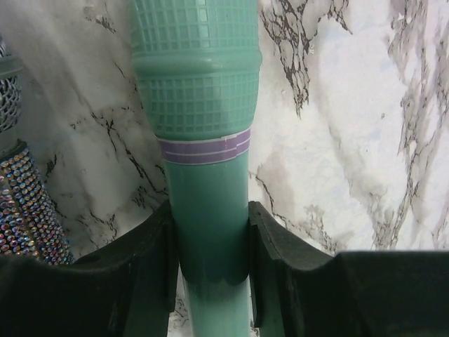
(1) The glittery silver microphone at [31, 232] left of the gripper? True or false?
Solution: True.
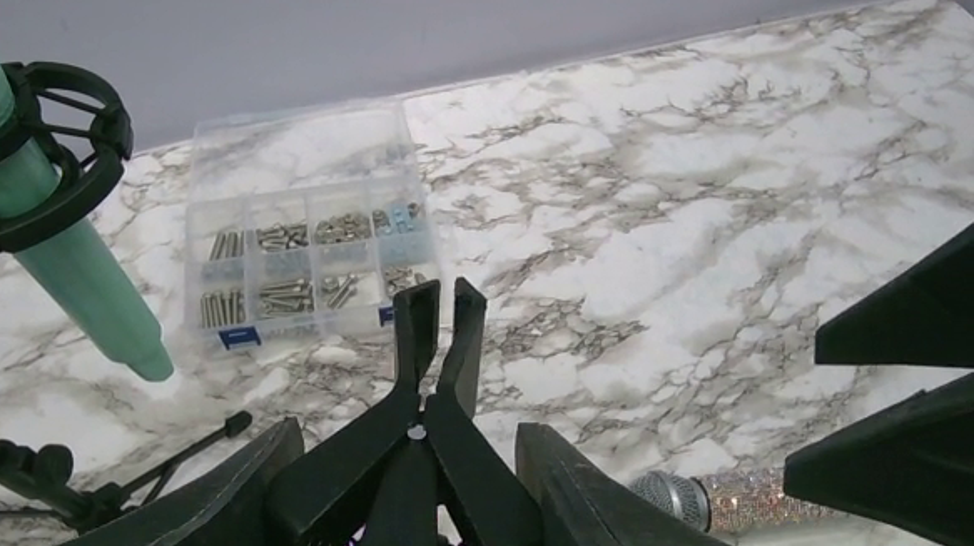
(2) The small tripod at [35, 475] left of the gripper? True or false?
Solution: True.
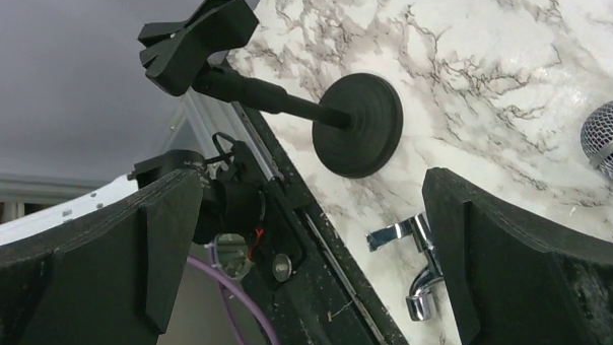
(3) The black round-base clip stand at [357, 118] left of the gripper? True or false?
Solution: False.
